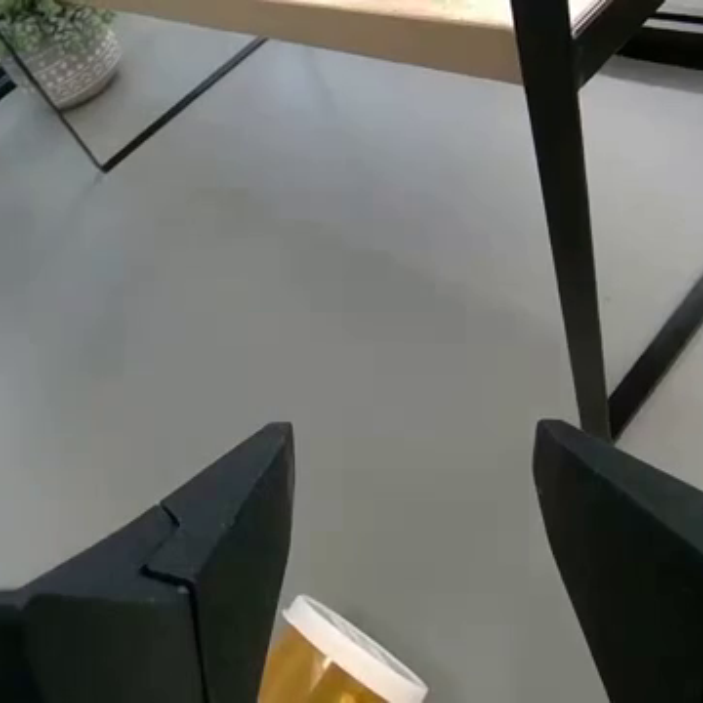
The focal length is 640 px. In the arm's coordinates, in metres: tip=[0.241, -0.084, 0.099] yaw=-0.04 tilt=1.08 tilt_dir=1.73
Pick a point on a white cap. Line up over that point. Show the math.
White cap: at (319, 623)
Going straight down, the gripper lands at: (534, 637)
Offset right in the picture ~ -0.053 m
Offset up in the picture ~ -0.002 m
Picture right, in the arm's axes = (cos(yaw), sin(yaw)) = (cos(-0.04), sin(-0.04)) = (0.999, -0.040)
Picture up, in the arm's axes = (-sin(yaw), cos(yaw)) = (0.040, 0.999)
Move = offset right * picture right + offset up * picture up = -0.053 * (0.999, -0.040) + (-0.002) * (0.040, 0.999) = (-0.053, 0.000) m
New position = tip + move = (0.241, -0.084) + (-0.053, 0.000) = (0.188, -0.084) m
Distance to move = sqrt((-0.053)**2 + 0.000**2) = 0.053 m
Lined up to begin with (within 0.02 m)? 0.053 >= 0.02, so no
